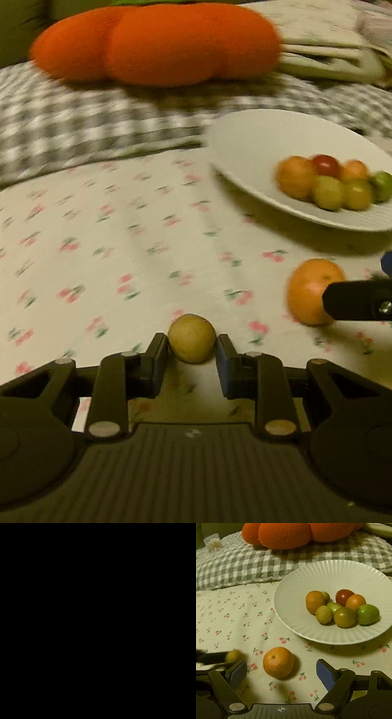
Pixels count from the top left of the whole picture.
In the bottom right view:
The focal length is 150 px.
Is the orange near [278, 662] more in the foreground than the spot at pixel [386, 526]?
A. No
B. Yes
B. Yes
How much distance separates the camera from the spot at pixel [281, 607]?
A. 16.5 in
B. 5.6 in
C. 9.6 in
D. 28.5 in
C. 9.6 in
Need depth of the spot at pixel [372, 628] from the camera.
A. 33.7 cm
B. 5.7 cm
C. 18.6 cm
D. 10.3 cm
C. 18.6 cm
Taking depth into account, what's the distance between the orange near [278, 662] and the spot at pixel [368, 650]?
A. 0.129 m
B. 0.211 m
A. 0.129 m
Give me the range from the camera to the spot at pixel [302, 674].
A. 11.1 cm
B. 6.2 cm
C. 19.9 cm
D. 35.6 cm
C. 19.9 cm
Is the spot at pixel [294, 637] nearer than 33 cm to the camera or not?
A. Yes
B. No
A. Yes
